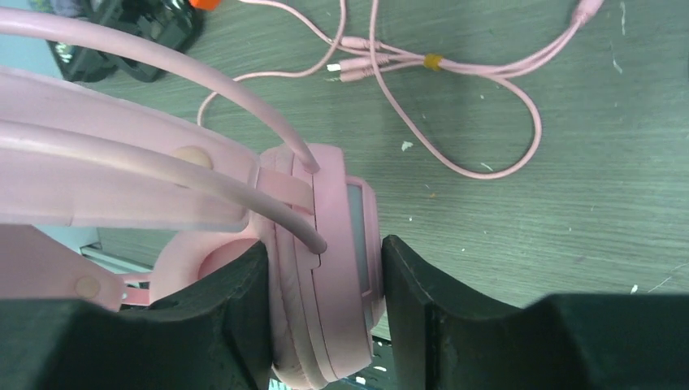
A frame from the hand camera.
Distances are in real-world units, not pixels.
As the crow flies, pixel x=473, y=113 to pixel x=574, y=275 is 13.7 centimeters.
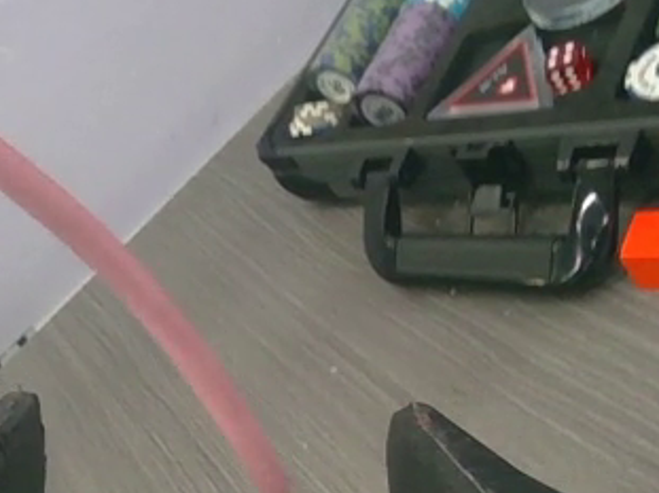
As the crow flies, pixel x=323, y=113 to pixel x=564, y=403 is 23.2 centimeters.
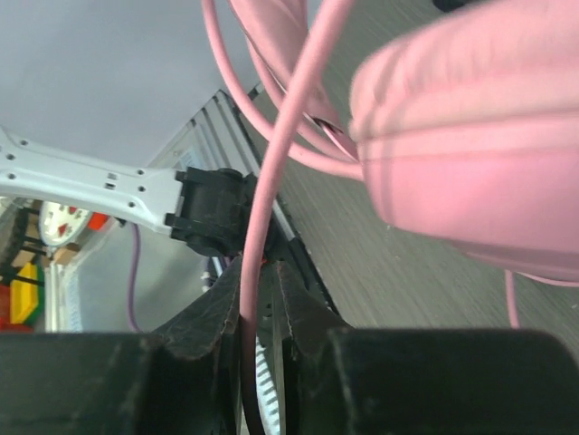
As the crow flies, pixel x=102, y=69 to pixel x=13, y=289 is 271.0 centimeters.
